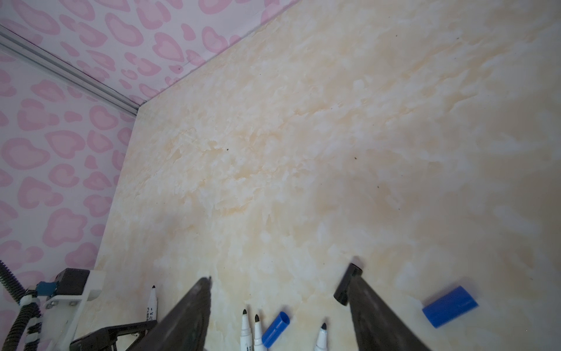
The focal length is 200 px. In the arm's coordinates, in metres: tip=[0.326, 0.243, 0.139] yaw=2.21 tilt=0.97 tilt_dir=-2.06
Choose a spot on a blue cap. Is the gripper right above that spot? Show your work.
Blue cap: pixel (456, 302)
Spot straight below the gripper: (345, 273)
Offset right in the image ≈ 0.081 m
Offset up in the image ≈ -0.017 m
Image right, in the arm's axes = (cos(yaw), sin(yaw)) = (cos(2.21), sin(2.21)) = (-0.597, 0.803)
Image up, in the arm's axes = (-sin(yaw), cos(yaw)) = (-0.803, -0.597)
Move = offset right * image right + offset up * image up = 0.081 * (-0.597, 0.803) + (-0.017) * (-0.803, -0.597) = (-0.035, 0.075) m
Target = tip + move = (0.326, 0.243) + (-0.035, 0.075) = (0.291, 0.318) m
Distance to move = sqrt((-0.035)^2 + 0.075^2) = 0.083 m
Lined up (within 0.02 m)? 0.083 >= 0.02, so no
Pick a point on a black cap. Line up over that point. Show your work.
Black cap: pixel (339, 291)
Spot straight below the gripper: (345, 273)
Offset right in the image ≈ -0.004 m
Offset up in the image ≈ -0.014 m
Image right, in the arm's axes = (cos(yaw), sin(yaw)) = (cos(2.21), sin(2.21)) = (-0.597, 0.803)
Image up, in the arm's axes = (-sin(yaw), cos(yaw)) = (-0.803, -0.597)
Move = offset right * image right + offset up * image up = -0.004 * (-0.597, 0.803) + (-0.014) * (-0.803, -0.597) = (0.014, 0.005) m
Target = tip + move = (0.326, 0.243) + (0.014, 0.005) = (0.340, 0.248) m
Distance to move = sqrt(0.014^2 + 0.005^2) = 0.015 m
Lined up to begin with (within 0.02 m)? 0.015 < 0.02, so yes
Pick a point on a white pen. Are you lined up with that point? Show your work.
White pen: pixel (246, 337)
Spot straight below the gripper: (345, 273)
Offset right in the image ≈ -0.117 m
Offset up in the image ≈ -0.063 m
Image right, in the arm's axes = (cos(yaw), sin(yaw)) = (cos(2.21), sin(2.21)) = (-0.597, 0.803)
Image up, in the arm's axes = (-sin(yaw), cos(yaw)) = (-0.803, -0.597)
Move = offset right * image right + offset up * image up = -0.117 * (-0.597, 0.803) + (-0.063) * (-0.803, -0.597) = (0.120, -0.056) m
Target = tip + move = (0.326, 0.243) + (0.120, -0.056) = (0.446, 0.187) m
Distance to move = sqrt(0.120^2 + (-0.056)^2) = 0.132 m
Lined up (within 0.02 m)? 0.132 >= 0.02, so no
